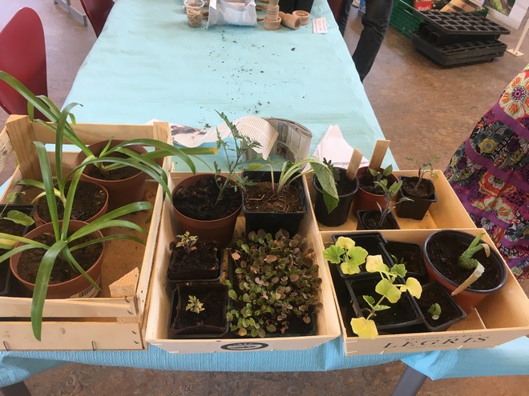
(1) Can you tell whether the terracotta pot at column 71, row 284 is broader than 8 inches? (Y/N)
Solution: N
(2) What's the physical length of the black plastic pot at column 393, row 315? Tell me briefly.
Solution: Looks like 5.3 inches.
(3) Across, is the wooden crate at column 230, row 344 bigger than 6.2 inches? (Y/N)
Solution: Y
(4) What would you say the width of the terracotta pot with soil at column 61, row 268 is? Tell me briefly.
Solution: Approximately 5.2 inches.
